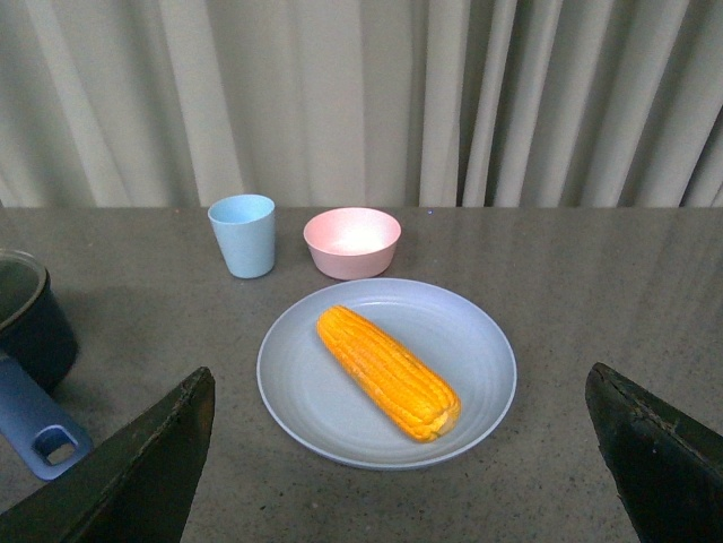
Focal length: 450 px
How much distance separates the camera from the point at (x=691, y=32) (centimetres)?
Approximately 56.8 cm.

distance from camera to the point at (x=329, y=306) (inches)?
Approximately 18.2 in.

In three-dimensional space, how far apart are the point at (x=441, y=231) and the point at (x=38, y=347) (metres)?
Approximately 0.484 m.

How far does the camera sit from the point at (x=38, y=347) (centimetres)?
Approximately 38.2 cm.

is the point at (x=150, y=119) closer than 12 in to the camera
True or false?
False.

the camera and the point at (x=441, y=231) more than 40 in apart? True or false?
False.

